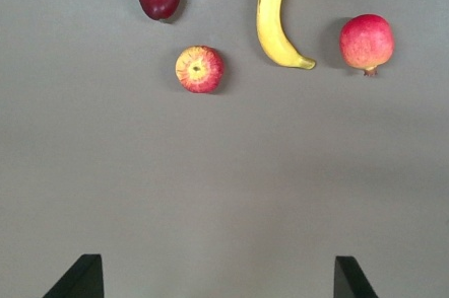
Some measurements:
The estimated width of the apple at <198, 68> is 3 in.
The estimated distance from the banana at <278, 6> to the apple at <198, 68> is 6 in.
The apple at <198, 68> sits 22 in from the camera.
